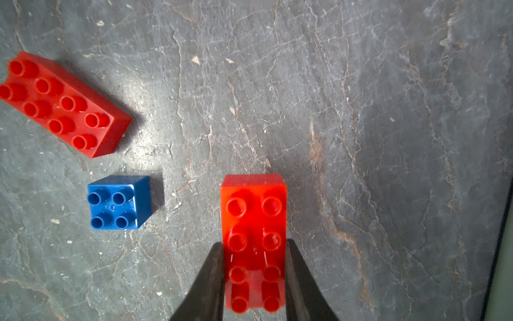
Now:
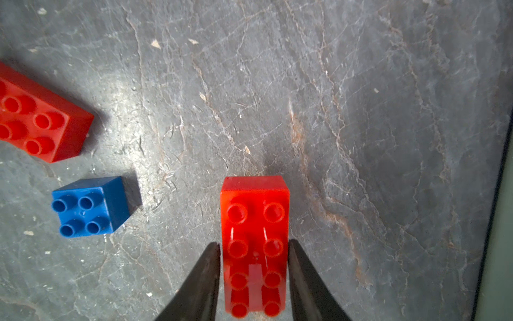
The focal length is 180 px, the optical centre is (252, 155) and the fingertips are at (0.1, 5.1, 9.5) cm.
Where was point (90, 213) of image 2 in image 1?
[119, 208]
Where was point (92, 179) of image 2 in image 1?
[121, 176]
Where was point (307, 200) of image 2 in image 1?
[320, 216]
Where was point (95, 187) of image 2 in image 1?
[127, 184]
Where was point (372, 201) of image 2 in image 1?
[382, 223]
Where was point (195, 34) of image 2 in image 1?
[232, 55]
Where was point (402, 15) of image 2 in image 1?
[420, 54]
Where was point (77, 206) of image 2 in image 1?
[109, 200]
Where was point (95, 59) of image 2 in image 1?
[140, 68]
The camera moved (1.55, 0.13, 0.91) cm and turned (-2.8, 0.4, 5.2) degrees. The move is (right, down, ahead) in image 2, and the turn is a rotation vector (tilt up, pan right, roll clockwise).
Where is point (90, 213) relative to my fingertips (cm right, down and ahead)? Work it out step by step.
Same point in image 1: (119, 208)
Lens distortion: small
Corrected for the turn = (119, 208) rotated by (2.8, -0.4, -5.2) degrees = (124, 211)
Parallax in x = 124 - 90 = 34 px
Pixels from centre = 124 - 252 = -128 px
Depth = (focal length * move right - pixels from centre * move ahead) / parallax = (180 * 1.55 - (-128) * 0.91) / 34 = (279 - (-116.48)) / 34 = 395.48 / 34 = 11.6 cm
Right of the camera: about -10.5 cm
Down from the camera: about 3.5 cm
From the fingertips = (right, down, depth) - fingertips = (-10.5, 3.5, 11.6) - (0.1, 5.1, 9.5) = (-10.6, -1.6, 2.1) cm
Between the fingers? no
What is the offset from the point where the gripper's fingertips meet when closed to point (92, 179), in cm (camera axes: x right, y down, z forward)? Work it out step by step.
Same point in image 1: (121, 176)
Lens distortion: small
Corrected for the turn = (121, 176) rotated by (2.8, -0.4, -5.2) degrees = (122, 179)
Parallax in x = 122 - 92 = 30 px
Pixels from centre = 122 - 252 = -130 px
Depth = (focal length * move right - pixels from centre * move ahead) / parallax = (180 * 1.55 - (-130) * 0.91) / 30 = (279 - (-118.3)) / 30 = 397.3 / 30 = 13.2 cm
Right of the camera: about -11.8 cm
Down from the camera: about 1.6 cm
From the fingertips = (right, down, depth) - fingertips = (-11.8, 1.6, 13.2) - (0.1, 5.1, 9.5) = (-11.9, -3.5, 3.7) cm
Between the fingers? no
